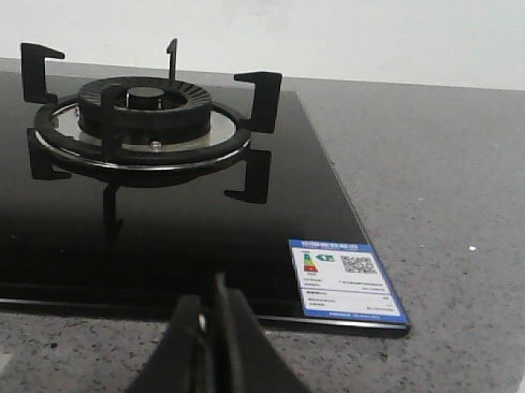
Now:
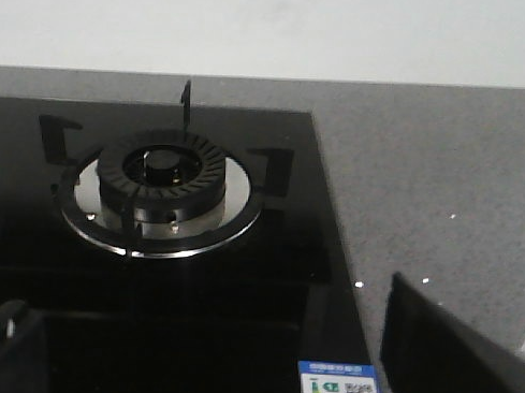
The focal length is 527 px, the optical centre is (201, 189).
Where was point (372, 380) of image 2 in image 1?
[370, 255]
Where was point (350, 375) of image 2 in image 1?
[346, 250]
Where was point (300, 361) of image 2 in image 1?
[290, 239]
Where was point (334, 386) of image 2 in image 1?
[328, 257]
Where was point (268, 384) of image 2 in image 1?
[256, 255]
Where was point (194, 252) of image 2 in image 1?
[176, 167]
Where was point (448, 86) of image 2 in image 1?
[428, 86]
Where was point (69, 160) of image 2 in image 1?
[48, 96]
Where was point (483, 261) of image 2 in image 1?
[479, 188]
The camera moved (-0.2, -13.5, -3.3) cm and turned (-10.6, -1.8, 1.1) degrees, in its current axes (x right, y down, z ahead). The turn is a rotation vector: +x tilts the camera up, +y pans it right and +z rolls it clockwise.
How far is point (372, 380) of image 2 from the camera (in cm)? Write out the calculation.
In image 1: (370, 255)
Lens distortion: small
With the camera's turn undone = (370, 255) rotated by (10.6, 1.8, -1.1) degrees = (388, 154)
Shift in y = 154 - 380 = -226 px
Pixels from centre = 154 - 189 = -35 px
Depth = (focal length × move down - pixels from centre × move ahead) / shift = (527 × (-13.5) - (-35) × (-3.3)) / (-226) = (-7114.5 - 115.5) / (-226) = -7230 / (-226) = 32.0 cm
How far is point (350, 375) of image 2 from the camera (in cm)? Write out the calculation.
In image 1: (346, 250)
Lens distortion: small
With the camera's turn undone = (346, 250) rotated by (10.6, 1.8, -1.1) degrees = (364, 149)
Shift in y = 149 - 375 = -226 px
Pixels from centre = 149 - 189 = -40 px
Depth = (focal length × move down - pixels from centre × move ahead) / shift = (527 × (-13.5) - (-40) × (-3.3)) / (-226) = (-7114.5 - 132) / (-226) = -7246.5 / (-226) = 32.1 cm
